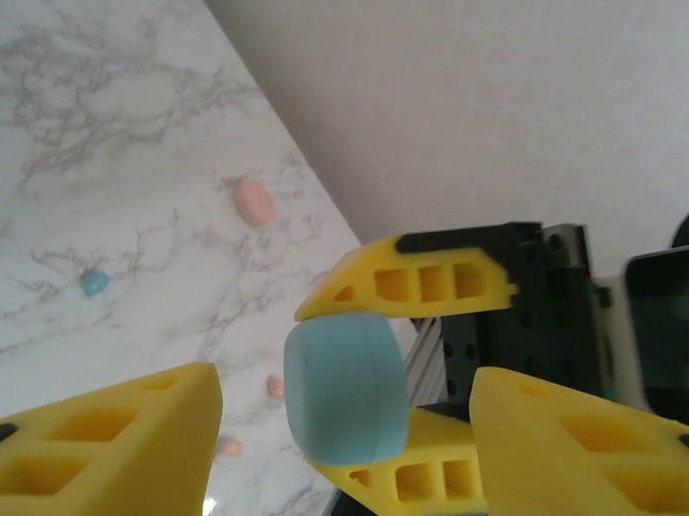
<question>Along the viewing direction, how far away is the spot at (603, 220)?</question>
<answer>58.3 centimeters</answer>
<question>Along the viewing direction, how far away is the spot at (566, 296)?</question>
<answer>13.2 centimeters</answer>
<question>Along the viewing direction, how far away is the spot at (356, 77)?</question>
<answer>64.9 centimeters</answer>
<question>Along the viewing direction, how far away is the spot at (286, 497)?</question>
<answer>42.5 centimeters</answer>
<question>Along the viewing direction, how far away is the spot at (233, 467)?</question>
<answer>39.6 centimeters</answer>
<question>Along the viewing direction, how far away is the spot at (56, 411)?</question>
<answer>6.7 centimeters</answer>
